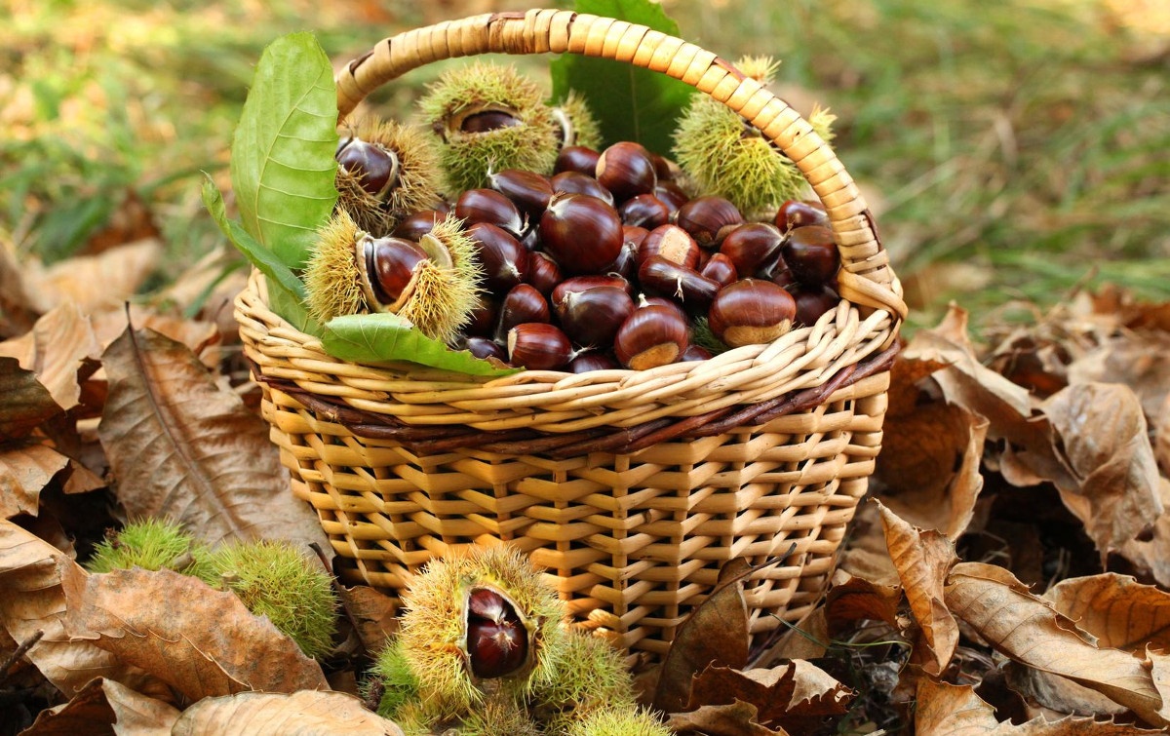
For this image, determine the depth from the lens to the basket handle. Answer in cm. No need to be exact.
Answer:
54 centimeters
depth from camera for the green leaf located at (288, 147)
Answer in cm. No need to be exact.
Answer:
56 centimeters
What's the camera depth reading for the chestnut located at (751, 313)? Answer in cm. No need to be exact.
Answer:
52 centimeters
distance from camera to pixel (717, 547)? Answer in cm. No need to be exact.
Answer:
54 centimeters
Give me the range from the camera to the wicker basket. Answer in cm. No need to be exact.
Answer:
50 centimeters
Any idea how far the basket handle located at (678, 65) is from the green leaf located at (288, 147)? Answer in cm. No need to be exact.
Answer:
15 centimeters
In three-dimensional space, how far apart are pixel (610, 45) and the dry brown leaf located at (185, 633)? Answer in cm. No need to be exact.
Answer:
25 centimeters
